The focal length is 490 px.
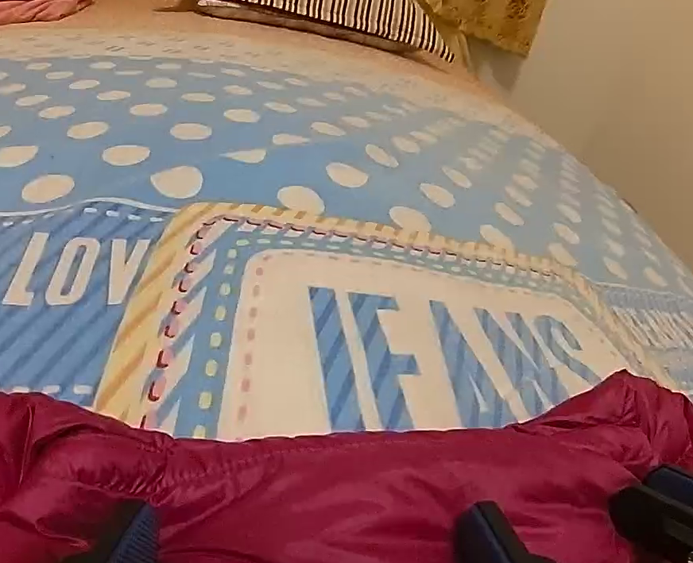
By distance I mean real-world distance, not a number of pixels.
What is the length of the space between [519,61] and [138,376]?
1656 millimetres

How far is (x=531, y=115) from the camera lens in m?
1.592

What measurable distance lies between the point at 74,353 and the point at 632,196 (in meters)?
1.741

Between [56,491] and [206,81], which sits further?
[206,81]

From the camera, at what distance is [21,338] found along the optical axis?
151mm

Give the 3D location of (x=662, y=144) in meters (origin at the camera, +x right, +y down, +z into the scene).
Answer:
(1.046, -0.506, 1.344)

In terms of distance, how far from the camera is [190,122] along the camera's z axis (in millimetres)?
350

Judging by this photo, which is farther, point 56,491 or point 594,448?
point 594,448

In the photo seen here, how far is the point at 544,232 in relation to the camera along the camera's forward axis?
0.399 meters

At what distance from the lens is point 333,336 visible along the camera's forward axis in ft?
0.671

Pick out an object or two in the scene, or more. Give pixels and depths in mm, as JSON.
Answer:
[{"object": "jacket", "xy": [319, 512], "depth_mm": 103}]

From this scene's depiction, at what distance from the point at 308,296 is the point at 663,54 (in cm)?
174.8

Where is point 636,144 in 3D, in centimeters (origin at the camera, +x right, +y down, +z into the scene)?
(100.4, -52.2, 145.2)

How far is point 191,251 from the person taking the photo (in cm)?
22.1

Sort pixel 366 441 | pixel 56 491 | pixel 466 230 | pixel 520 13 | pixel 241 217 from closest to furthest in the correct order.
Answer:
pixel 56 491 → pixel 366 441 → pixel 241 217 → pixel 466 230 → pixel 520 13

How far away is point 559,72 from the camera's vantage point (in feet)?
4.893

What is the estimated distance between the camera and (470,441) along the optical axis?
133mm

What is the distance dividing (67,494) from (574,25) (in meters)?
1.815
